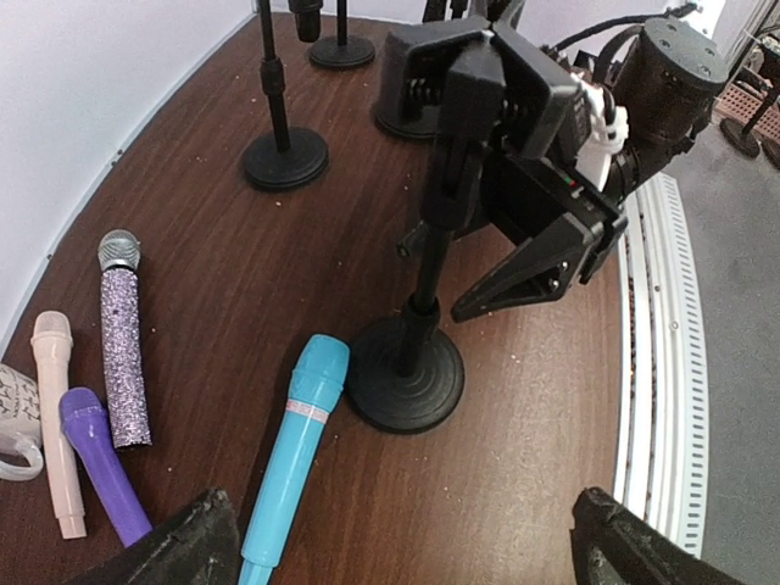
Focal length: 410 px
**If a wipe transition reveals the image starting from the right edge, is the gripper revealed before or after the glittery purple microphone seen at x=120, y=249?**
before

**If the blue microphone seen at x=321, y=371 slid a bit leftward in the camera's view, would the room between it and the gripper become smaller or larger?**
larger

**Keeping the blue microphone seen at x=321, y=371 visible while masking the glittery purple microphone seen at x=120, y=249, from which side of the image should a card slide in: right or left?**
left

